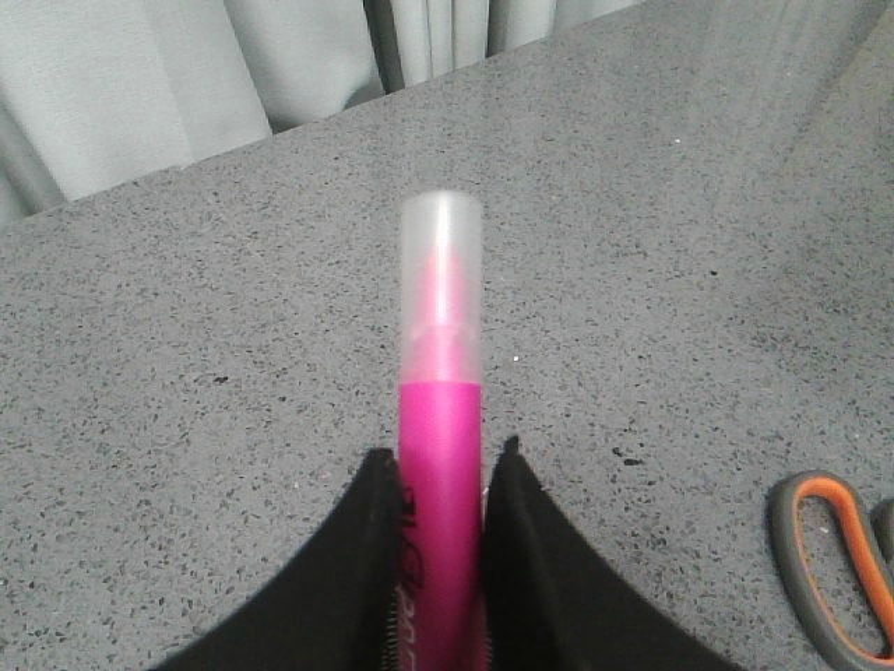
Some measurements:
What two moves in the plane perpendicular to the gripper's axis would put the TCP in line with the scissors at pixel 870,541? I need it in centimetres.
14.9 centimetres to the right, then 8.9 centimetres down.
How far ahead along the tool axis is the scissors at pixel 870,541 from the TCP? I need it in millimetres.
Roughly 98 millimetres.
